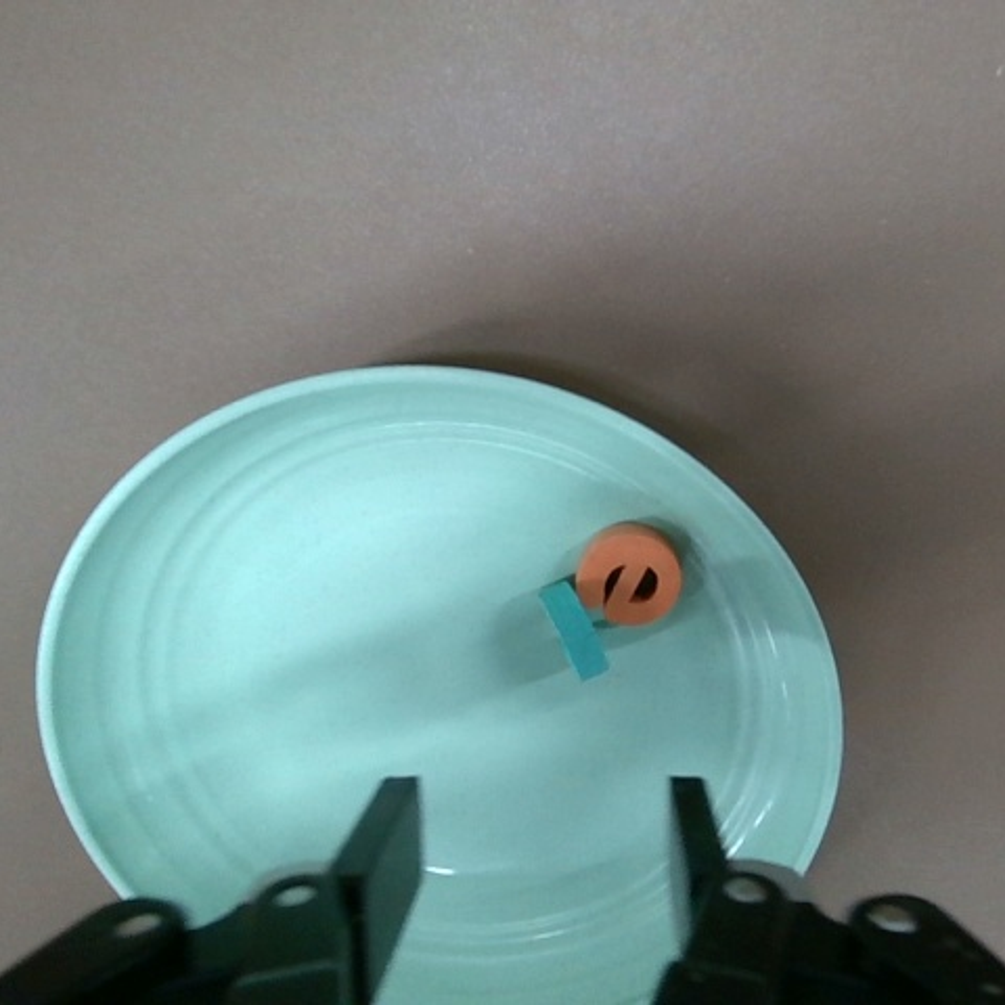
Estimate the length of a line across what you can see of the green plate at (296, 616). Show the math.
True size ≈ 19.2 cm
Edge pixels: (82, 534), (820, 838)
Size in the image = √((820 − 82)² + (838 − 534)²) = 798 px
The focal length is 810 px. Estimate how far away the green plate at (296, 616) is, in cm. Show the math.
Distance = focal length × true size / size in the image = 810 × 19.2 / 798 = 19.5 cm
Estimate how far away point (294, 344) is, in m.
0.19
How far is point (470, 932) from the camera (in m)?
0.24
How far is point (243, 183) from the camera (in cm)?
17.9
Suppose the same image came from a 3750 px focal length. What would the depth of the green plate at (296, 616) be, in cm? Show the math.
Distance = focal length × true size / size in the image = 3750 × 19.2 / 798 = 90.2 cm
